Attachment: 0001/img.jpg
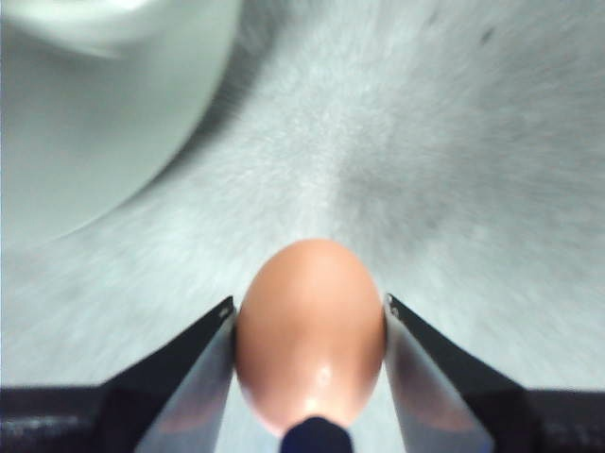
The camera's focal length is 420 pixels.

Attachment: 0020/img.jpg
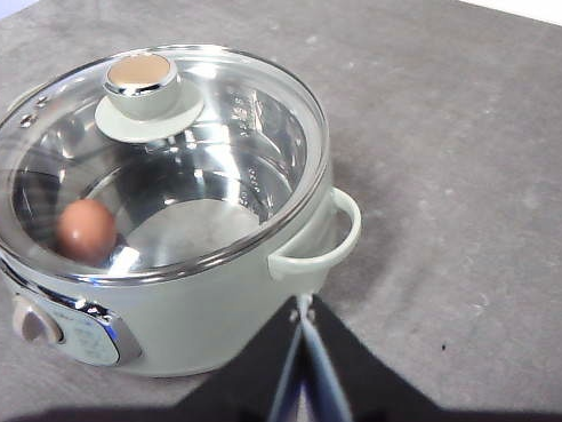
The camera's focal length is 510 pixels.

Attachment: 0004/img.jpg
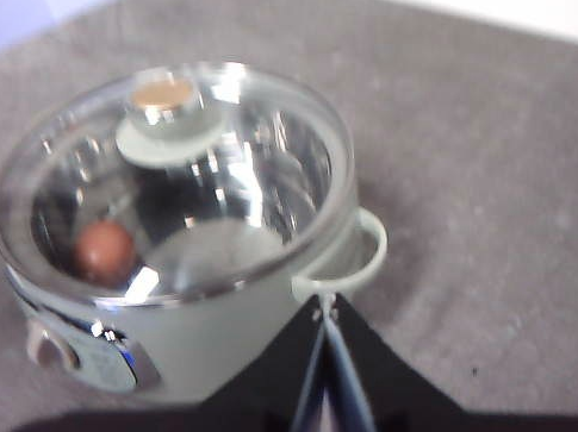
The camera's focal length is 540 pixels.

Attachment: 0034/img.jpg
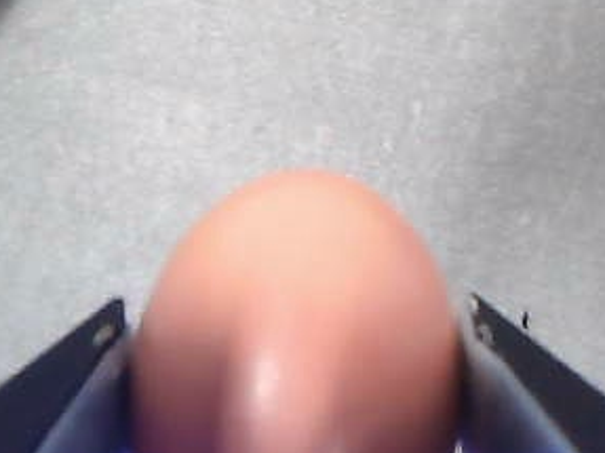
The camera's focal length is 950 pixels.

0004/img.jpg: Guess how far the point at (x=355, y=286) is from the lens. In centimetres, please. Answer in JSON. {"value_cm": 31.2}
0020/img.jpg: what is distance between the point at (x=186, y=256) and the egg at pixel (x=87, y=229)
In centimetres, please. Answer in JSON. {"value_cm": 8.9}
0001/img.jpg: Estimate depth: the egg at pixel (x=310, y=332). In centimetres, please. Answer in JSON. {"value_cm": 10.3}
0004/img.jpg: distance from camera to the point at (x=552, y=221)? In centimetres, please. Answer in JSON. {"value_cm": 48.0}
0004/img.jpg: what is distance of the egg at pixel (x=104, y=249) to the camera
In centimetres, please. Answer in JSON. {"value_cm": 39.6}
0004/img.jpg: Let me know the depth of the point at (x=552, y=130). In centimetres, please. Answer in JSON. {"value_cm": 56.8}
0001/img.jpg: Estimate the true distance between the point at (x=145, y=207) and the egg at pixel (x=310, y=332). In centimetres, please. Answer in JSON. {"value_cm": 14.0}
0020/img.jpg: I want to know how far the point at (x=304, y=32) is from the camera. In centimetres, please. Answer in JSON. {"value_cm": 71.6}
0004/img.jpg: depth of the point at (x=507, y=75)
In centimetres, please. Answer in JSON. {"value_cm": 64.7}
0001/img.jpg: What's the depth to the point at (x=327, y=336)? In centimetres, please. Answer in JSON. {"value_cm": 10.4}
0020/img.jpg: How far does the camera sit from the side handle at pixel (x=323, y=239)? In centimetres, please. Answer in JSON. {"value_cm": 34.9}
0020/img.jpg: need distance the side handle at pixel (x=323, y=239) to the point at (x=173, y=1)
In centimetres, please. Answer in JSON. {"value_cm": 59.5}
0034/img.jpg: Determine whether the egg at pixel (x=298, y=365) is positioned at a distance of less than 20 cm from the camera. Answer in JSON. {"value": true}
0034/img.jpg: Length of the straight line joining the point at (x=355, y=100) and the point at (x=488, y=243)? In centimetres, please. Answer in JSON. {"value_cm": 6.7}
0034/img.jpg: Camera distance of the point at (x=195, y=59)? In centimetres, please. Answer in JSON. {"value_cm": 33.5}
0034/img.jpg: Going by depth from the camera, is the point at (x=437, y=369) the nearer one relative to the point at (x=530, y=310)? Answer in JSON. {"value": true}
